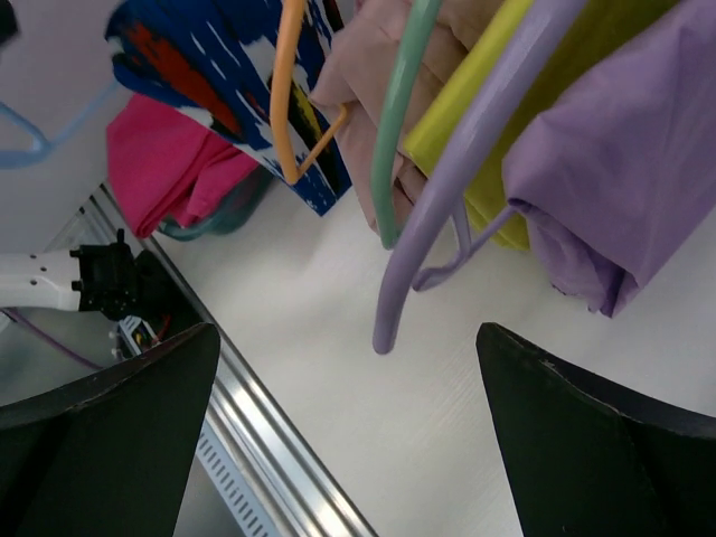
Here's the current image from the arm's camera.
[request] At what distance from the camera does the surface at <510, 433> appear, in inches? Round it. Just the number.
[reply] 5
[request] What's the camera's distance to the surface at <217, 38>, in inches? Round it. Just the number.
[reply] 10
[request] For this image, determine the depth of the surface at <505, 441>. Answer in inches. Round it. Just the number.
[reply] 5
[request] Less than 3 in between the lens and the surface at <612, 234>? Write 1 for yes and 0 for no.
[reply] 0
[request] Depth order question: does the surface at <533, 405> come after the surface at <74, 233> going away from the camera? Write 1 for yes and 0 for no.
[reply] 0
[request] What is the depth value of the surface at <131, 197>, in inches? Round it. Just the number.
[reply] 24
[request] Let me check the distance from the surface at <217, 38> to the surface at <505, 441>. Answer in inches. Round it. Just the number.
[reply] 10
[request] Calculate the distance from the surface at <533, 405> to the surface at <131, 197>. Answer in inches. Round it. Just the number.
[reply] 25
